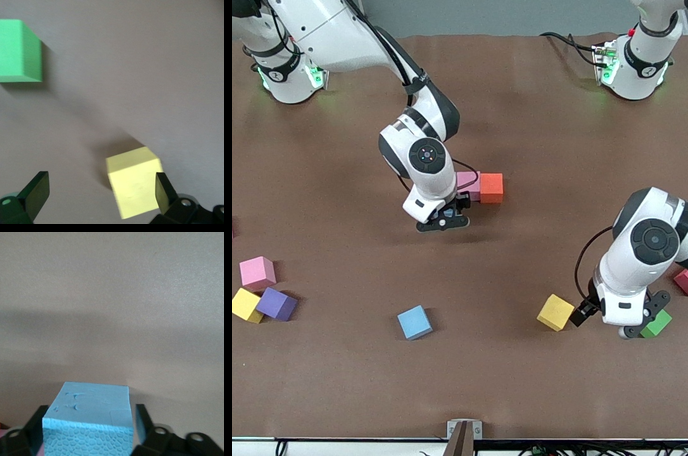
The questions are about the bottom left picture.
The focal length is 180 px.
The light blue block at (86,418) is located 0.051 meters from the end effector's fingertips.
